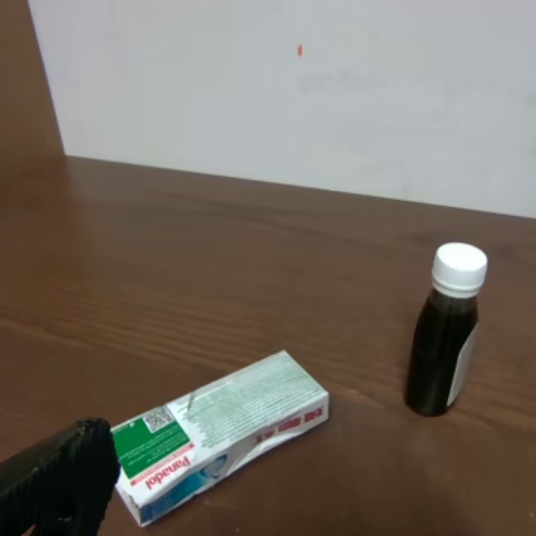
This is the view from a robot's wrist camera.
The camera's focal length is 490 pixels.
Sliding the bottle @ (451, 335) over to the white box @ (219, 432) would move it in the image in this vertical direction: down.
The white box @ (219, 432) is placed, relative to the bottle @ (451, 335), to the left in this shot.
